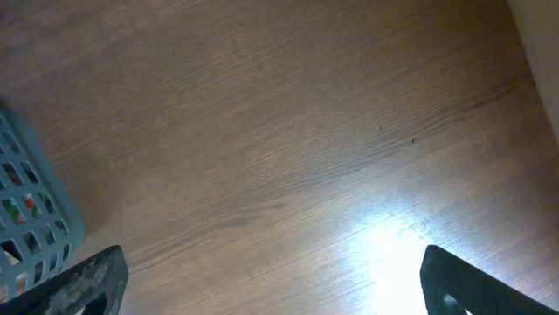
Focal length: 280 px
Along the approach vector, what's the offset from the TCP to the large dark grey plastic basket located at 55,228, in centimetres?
17.0 centimetres along the approach axis.

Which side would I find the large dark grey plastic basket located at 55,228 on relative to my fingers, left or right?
I'd say left.

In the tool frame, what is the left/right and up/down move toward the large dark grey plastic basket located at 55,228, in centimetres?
It's 24.1 centimetres left and 12.6 centimetres down.

